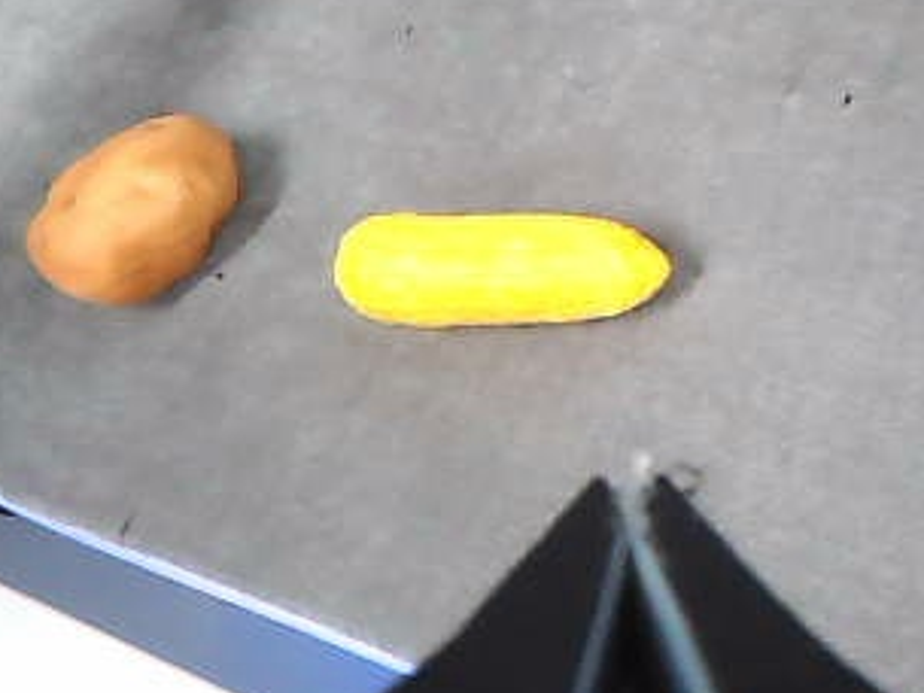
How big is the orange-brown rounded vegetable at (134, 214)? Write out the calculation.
Real size: about 9.1 cm
Endpoints: (44, 275), (232, 150)
Size in the image = sqrt((232 - 44)^2 + (275 - 150)^2) = 226 px
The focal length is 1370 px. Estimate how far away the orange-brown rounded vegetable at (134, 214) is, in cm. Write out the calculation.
Distance = focal length * real size / size in the image = 1370 * 9.1 / 226 = 55.2 cm
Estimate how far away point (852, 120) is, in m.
0.532
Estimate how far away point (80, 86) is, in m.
0.687
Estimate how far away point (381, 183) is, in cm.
59.4
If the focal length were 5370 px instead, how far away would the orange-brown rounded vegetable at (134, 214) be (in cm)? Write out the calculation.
Distance = focal length * real size / size in the image = 5370 * 9.1 / 226 = 216.2 cm
